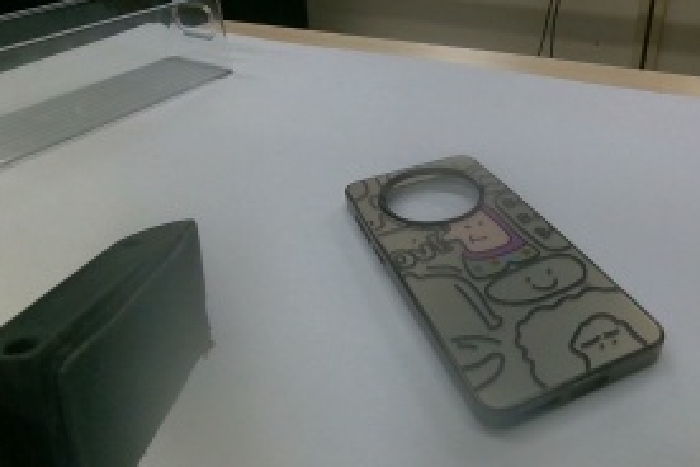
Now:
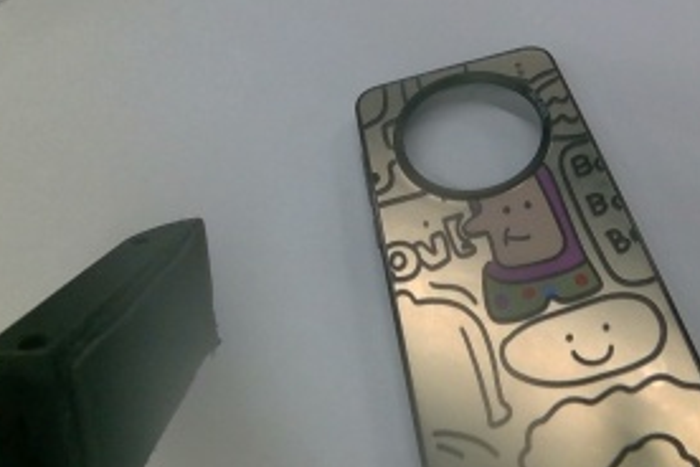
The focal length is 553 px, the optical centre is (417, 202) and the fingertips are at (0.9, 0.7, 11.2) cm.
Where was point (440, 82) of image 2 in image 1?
[402, 175]
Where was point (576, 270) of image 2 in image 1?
[522, 248]
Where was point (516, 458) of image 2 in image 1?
[513, 341]
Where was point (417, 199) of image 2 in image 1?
[404, 229]
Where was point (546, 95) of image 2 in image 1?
[476, 175]
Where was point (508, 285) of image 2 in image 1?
[480, 260]
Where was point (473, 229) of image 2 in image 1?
[447, 238]
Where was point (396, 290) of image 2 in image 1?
[403, 274]
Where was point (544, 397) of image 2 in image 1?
[521, 309]
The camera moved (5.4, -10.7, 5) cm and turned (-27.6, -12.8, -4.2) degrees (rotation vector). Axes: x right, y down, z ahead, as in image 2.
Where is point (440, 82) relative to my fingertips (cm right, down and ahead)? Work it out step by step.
In image 1: (402, 175)
Lens distortion: small
Without the rotation = (402, 175) rotated by (27.6, 12.8, 4.2) degrees = (551, -124)
Shift in y = -124 - 82 = -206 px
Pixels from centre = -124 - 202 = -326 px
Depth = (focal length · move down - pixels from centre · move ahead) / shift = (553 · (-10.7) - (-326) · 5) / (-206) = (-5917.1 - (-1630)) / (-206) = -4287.1 / (-206) = 20.8 cm
Right of the camera = (x - centre x) · depth / focal length = (440 - 417) · 20.8 / 553 = 0.9 cm
Down from the camera = (y - centre y) · depth / focal length = (82 - 202) · 20.8 / 553 = -4.5 cm
Offset = (right, down, depth) - fingertips = (0.9, -4.5, 20.8) - (0.9, 0.7, 11.2) = (0.0, -5.2, 9.6) cm
Would closing now pinch that exact spot? no
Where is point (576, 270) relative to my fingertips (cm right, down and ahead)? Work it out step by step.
In image 1: (522, 248)
Lens distortion: small
Without the rotation = (522, 248) rotated by (27.6, 12.8, 4.2) degrees = (682, -25)
Shift in y = -25 - 270 = -295 px
Pixels from centre = -25 - 202 = -227 px
Depth = (focal length · move down - pixels from centre · move ahead) / shift = (553 · (-10.7) - (-227) · 5) / (-295) = (-5917.1 - (-1135)) / (-295) = -4782.1 / (-295) = 16.2 cm
Right of the camera = (x - centre x) · depth / focal length = (576 - 417) · 16.2 / 553 = 4.7 cm
Down from the camera = (y - centre y) · depth / focal length = (270 - 202) · 16.2 / 553 = 2.0 cm
Offset = (right, down, depth) - fingertips = (4.7, 2.0, 16.2) - (0.9, 0.7, 11.2) = (3.8, 1.3, 5.0) cm
Would closing now pinch that exact spot? no
